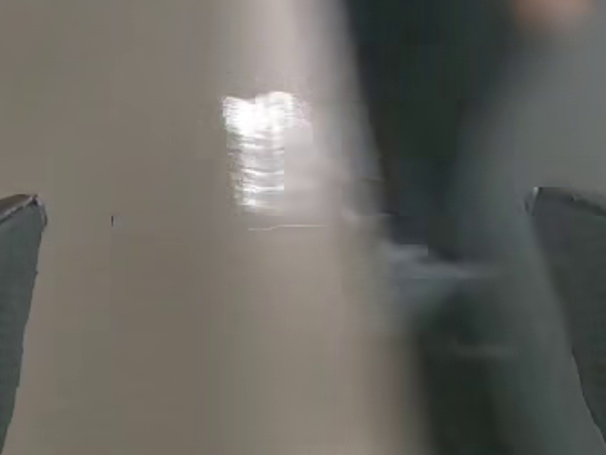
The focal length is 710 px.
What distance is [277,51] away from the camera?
20.3 cm

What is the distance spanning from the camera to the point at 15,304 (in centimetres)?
8.7

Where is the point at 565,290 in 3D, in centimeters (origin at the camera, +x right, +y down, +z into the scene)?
(3.6, 0.8, 10.0)

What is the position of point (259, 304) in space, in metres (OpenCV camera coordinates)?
(-0.010, 0.017, 0.157)

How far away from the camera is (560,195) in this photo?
4.04 inches

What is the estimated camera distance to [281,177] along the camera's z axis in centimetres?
18.0

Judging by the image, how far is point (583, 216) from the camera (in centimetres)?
9.5

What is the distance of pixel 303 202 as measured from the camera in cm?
18.0

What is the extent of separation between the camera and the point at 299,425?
0.488 feet

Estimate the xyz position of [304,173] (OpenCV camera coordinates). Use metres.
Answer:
(0.000, -0.014, 0.185)

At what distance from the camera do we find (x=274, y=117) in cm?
18.9

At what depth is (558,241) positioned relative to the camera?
0.101 metres
